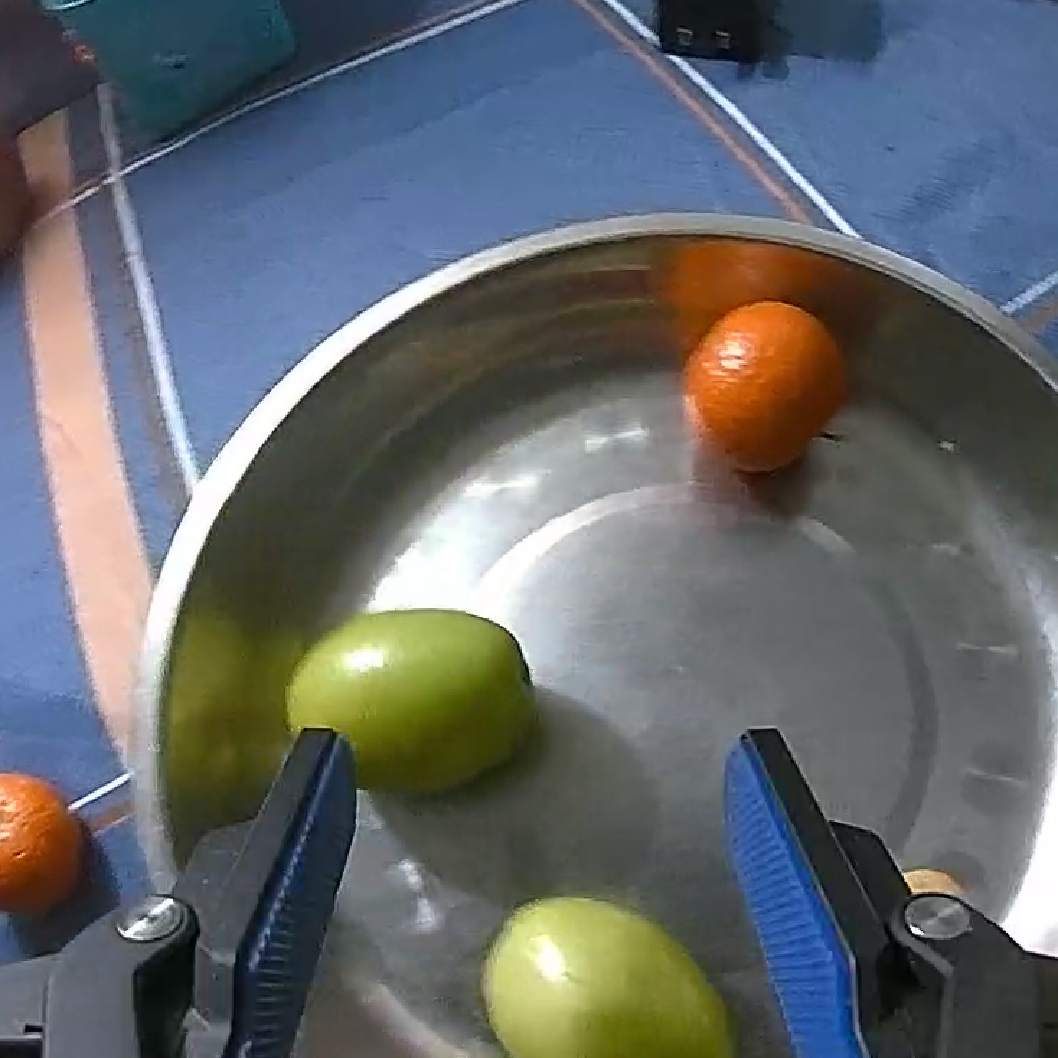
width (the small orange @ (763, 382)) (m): 0.034
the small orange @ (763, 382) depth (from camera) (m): 0.188
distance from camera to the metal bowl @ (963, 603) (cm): 19.3
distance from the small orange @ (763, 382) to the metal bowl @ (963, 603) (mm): 73
